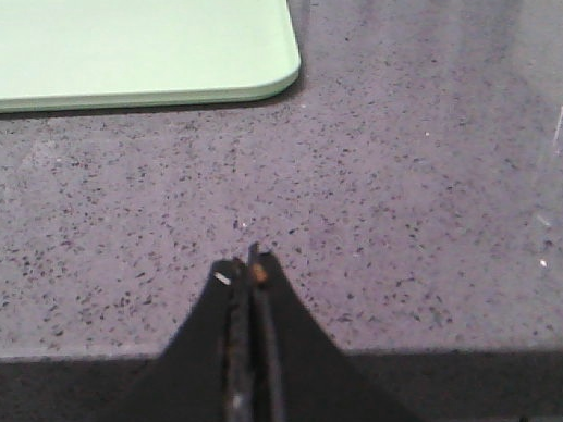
[request] Give the along-axis distance from the fingertip plane to the tray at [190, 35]. Use inches. Digits only.
[reply] 12.4
[request] Is the gripper pointing at the tray tightly enough, meaning within 0.79 inches?
[reply] Nope
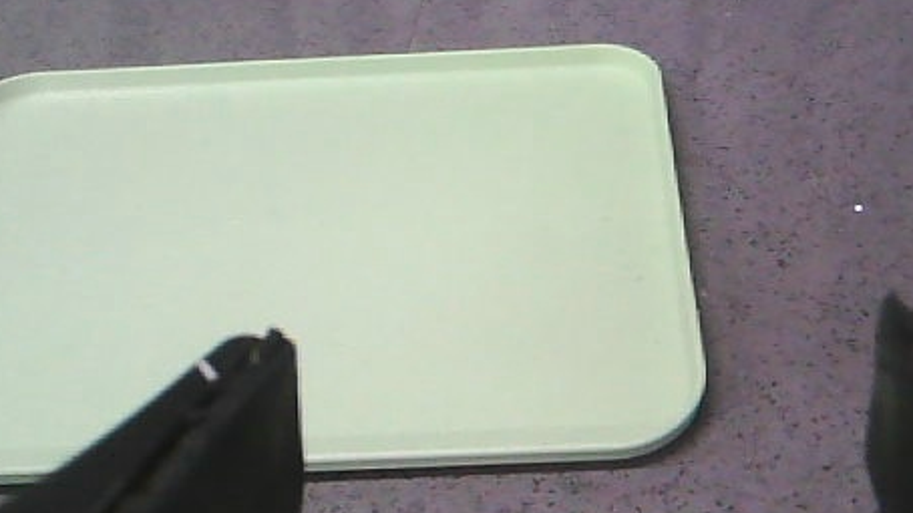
[request] Give the along-axis distance from the fingertip plane to the tray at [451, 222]. Use inches. Digits only.
[reply] 12.0
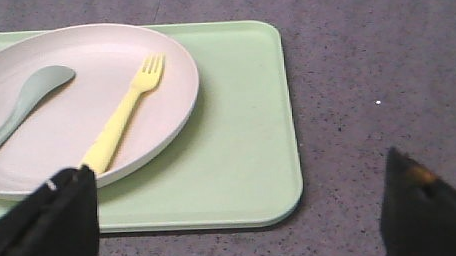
[request] Give the along-axis distance from the fingertip plane to the green tray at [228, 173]. Use inches. Digits only.
[reply] 9.0
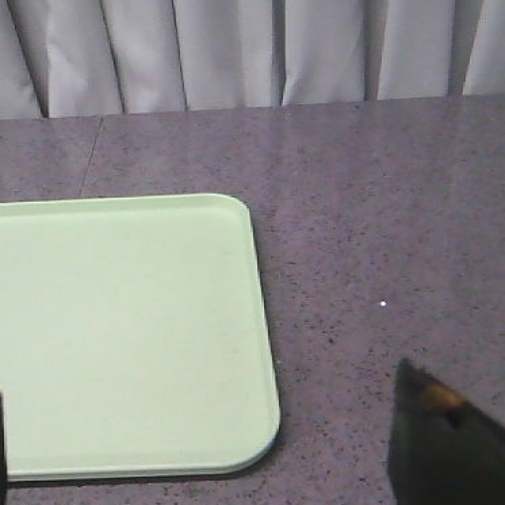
[request] Give the along-axis distance from the fingertip plane to the tray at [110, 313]. Use inches. Digits only.
[reply] 11.9
